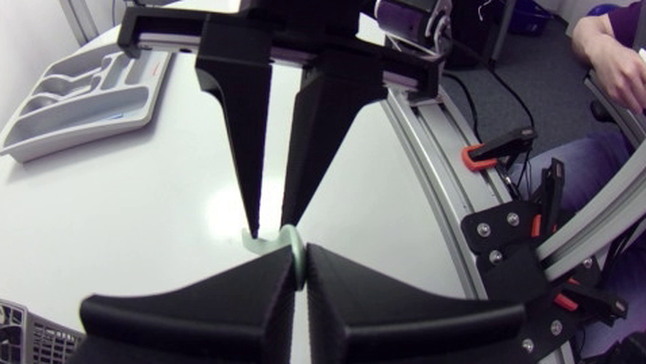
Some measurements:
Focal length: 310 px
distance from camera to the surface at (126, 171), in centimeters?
35.7 centimeters
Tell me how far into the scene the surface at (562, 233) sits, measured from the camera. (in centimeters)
16.3 centimeters
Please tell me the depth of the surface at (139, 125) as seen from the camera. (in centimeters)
37.5 centimeters
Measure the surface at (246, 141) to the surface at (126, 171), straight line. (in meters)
0.335 meters
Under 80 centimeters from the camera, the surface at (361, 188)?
yes
